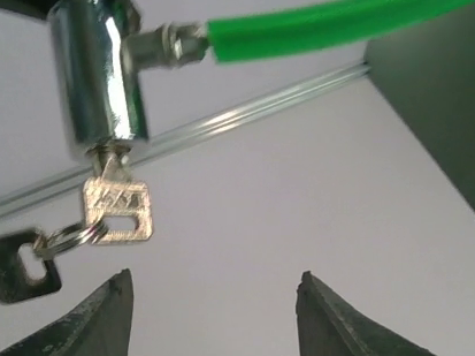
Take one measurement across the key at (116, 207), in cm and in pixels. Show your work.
True span: about 2.4 cm
Endpoints: (111, 148), (120, 243)
Apparent span = sqrt((120 - 111)^2 + (243 - 148)^2) = 95 px
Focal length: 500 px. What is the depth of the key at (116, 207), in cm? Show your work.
Depth = focal length * true span / apparent span = 500 * 2.4 / 95 = 12.6 cm
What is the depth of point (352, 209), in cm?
87.4
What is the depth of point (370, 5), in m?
0.12
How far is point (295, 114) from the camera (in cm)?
97.1
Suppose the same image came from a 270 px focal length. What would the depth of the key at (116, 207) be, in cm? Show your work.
Depth = focal length * true span / apparent span = 270 * 2.4 / 95 = 6.8 cm
